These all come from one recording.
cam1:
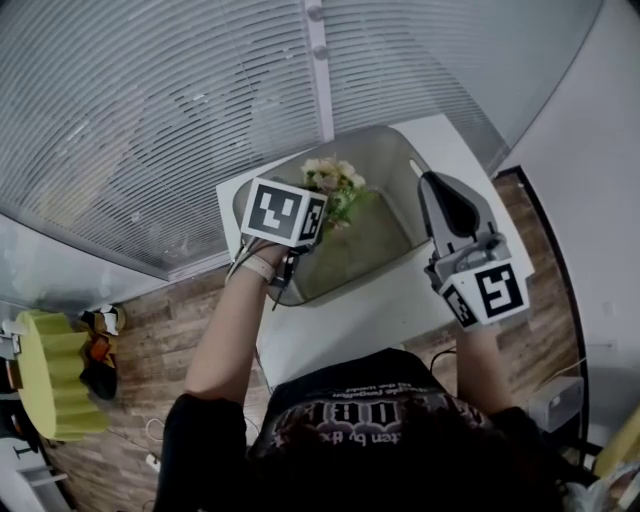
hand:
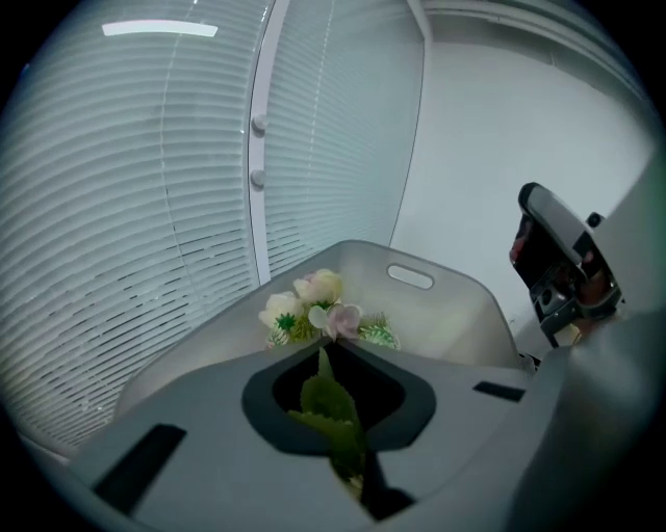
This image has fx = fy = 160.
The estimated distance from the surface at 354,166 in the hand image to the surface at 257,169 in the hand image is 37.2cm.
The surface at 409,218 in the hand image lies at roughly 116.9cm from the camera.
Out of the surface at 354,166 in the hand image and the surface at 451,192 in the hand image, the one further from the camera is the surface at 451,192 in the hand image.
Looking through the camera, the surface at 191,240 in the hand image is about 22.9cm away.
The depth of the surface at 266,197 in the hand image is 31.5cm.
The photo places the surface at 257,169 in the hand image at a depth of 26.9cm.
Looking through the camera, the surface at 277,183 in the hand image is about 32.2cm away.
